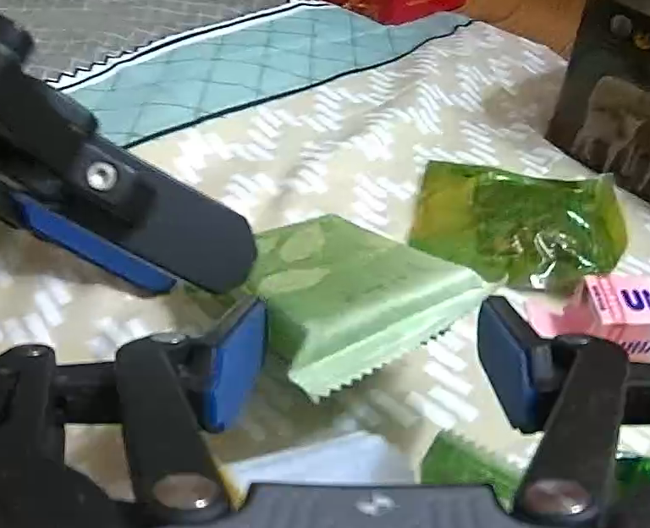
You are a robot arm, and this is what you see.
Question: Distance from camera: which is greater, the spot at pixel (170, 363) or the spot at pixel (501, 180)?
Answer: spot at pixel (501, 180)

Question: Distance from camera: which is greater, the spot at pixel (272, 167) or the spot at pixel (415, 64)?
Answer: spot at pixel (415, 64)

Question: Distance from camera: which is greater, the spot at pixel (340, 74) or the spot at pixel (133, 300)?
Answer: spot at pixel (340, 74)

